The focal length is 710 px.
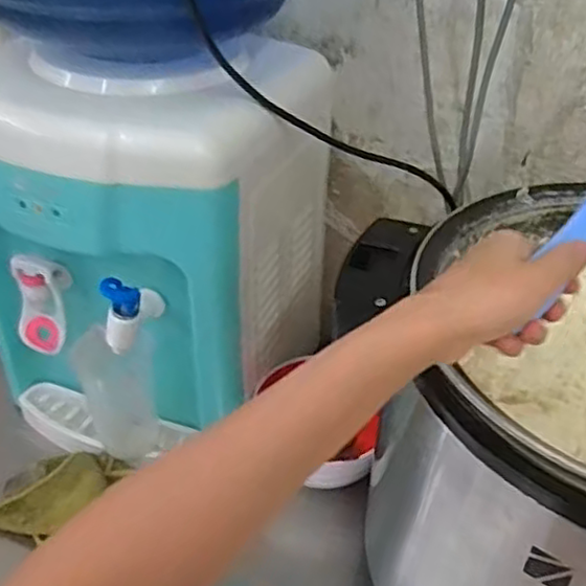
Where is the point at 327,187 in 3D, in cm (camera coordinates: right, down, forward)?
(3.8, -11.4, 77.3)

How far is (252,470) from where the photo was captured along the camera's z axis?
0.981 ft

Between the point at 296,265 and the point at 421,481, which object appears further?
the point at 296,265

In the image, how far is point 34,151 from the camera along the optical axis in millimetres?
590

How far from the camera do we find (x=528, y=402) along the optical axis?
1.619 ft

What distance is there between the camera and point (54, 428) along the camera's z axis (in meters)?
0.770

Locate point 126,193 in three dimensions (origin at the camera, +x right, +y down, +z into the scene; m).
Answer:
(-0.120, -0.072, 0.533)

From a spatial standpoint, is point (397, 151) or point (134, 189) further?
point (397, 151)

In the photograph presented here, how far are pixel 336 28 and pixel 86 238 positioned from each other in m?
0.323

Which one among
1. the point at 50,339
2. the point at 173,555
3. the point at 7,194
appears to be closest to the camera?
the point at 173,555

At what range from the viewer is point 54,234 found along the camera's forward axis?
23.04 inches

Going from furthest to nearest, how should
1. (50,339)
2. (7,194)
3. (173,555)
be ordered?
1. (50,339)
2. (7,194)
3. (173,555)

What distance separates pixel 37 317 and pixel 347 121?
0.357 metres

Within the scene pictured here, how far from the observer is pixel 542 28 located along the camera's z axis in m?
0.619

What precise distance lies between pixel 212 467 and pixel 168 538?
0.032 meters

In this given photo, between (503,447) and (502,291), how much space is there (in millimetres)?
97

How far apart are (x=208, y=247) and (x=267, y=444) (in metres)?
0.299

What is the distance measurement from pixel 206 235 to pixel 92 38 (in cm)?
18.0

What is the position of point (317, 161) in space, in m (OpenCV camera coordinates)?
(0.026, -0.132, 0.719)

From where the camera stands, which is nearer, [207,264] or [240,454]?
[240,454]

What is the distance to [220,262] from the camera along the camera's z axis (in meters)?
0.590

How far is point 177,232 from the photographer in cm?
56.3

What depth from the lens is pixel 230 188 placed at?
0.548 meters
